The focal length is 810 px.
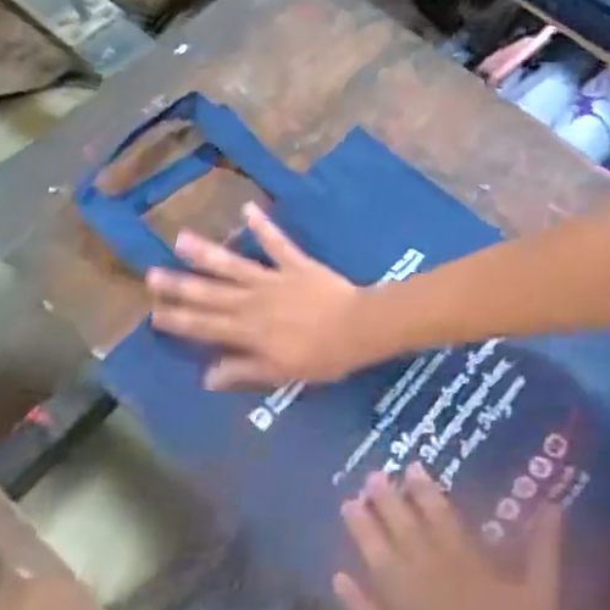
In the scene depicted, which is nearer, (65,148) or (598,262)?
(598,262)

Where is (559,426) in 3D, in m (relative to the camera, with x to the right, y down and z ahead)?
(0.191, 0.090, 0.595)

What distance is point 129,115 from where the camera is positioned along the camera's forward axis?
0.75 m

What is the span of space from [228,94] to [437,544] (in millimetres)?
427

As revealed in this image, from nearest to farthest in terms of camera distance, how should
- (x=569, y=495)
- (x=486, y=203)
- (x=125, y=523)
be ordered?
(x=569, y=495) → (x=486, y=203) → (x=125, y=523)

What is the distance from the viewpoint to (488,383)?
0.61m

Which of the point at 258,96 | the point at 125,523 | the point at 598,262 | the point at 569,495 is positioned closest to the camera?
the point at 598,262

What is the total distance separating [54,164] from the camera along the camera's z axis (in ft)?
2.39

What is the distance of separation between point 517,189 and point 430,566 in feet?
1.02

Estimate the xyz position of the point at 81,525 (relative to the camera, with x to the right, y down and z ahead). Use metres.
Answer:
(-0.257, 0.256, 1.066)

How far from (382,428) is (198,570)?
611mm

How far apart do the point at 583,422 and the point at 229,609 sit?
0.72 m

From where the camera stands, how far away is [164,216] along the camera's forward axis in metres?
0.70

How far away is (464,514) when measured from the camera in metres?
0.58

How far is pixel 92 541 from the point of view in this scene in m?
1.07

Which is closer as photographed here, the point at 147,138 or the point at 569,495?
the point at 569,495

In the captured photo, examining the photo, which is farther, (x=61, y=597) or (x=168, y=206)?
(x=168, y=206)

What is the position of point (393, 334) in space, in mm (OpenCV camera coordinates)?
(62, 19, 552)

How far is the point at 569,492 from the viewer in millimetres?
575

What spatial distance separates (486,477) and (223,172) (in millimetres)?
333

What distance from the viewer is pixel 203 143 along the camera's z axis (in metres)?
0.71

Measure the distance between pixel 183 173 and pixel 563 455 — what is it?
38.5 centimetres

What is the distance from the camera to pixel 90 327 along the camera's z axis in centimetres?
68.9
